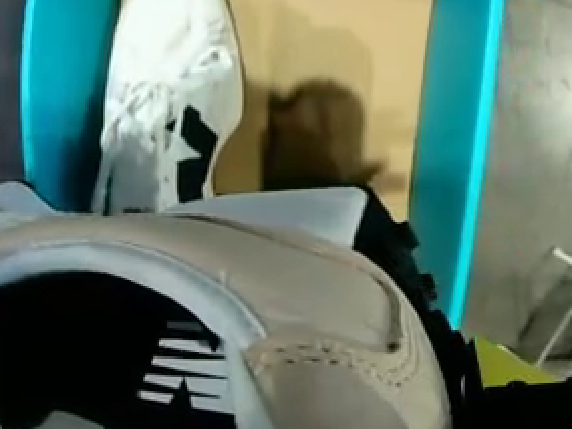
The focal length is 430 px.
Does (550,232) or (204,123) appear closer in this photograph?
(204,123)

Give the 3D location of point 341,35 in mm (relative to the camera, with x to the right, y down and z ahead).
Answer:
(40, -150, 334)

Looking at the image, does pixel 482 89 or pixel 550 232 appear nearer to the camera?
pixel 482 89

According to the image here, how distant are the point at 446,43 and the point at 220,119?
0.183m

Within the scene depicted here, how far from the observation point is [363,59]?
1.114 feet

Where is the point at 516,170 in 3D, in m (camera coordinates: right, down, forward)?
(0.695, -0.134, 1.147)

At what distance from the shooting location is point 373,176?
375mm

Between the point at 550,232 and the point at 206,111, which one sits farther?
the point at 550,232

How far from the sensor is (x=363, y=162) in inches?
14.63

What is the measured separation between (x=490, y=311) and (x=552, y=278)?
0.260 m

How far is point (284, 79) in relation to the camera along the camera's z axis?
13.84 inches

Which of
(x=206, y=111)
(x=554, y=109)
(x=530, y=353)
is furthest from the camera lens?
(x=530, y=353)

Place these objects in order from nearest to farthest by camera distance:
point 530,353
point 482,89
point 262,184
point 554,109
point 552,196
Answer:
point 482,89, point 262,184, point 554,109, point 552,196, point 530,353

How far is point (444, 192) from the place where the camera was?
11.16 inches

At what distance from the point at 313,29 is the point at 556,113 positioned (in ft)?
3.606

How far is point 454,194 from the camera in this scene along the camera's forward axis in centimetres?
26.1

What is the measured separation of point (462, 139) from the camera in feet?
0.812

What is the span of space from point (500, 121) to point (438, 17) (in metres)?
0.953

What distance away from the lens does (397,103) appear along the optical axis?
35.0 cm

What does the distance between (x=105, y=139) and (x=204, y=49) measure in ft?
0.303

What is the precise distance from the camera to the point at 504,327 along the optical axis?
134.6cm

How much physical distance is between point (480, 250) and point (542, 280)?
0.985 feet

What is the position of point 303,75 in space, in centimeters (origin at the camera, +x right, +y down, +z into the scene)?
(1.0, -11.7, 34.9)
